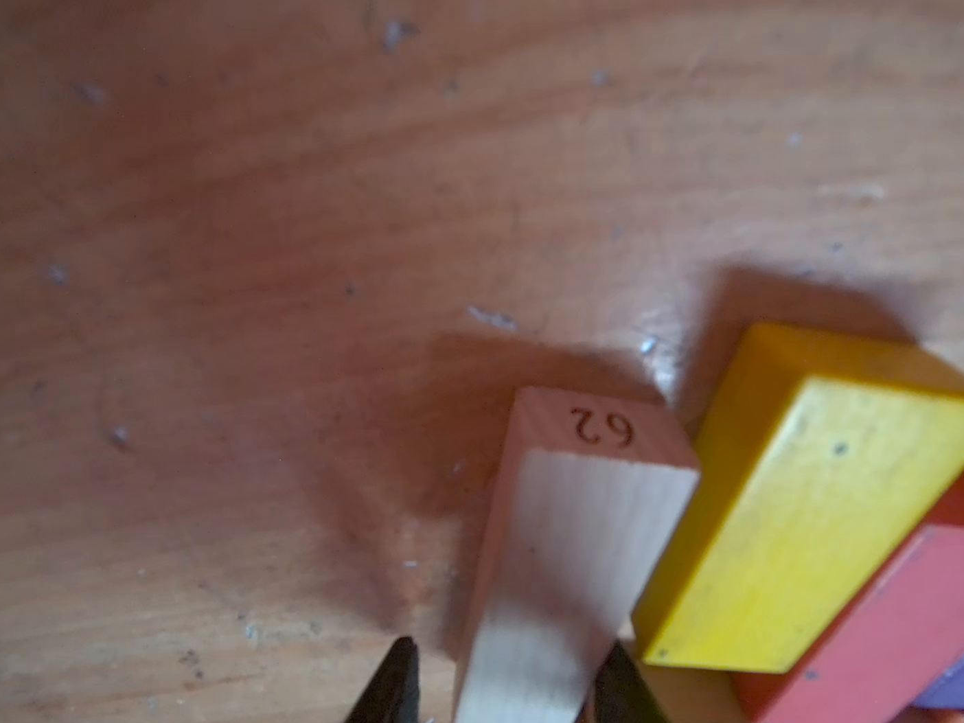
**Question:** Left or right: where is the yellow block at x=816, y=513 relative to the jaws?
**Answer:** right

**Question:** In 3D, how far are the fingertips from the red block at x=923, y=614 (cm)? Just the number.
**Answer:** 7.6

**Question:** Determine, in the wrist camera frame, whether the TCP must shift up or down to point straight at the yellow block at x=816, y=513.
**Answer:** up

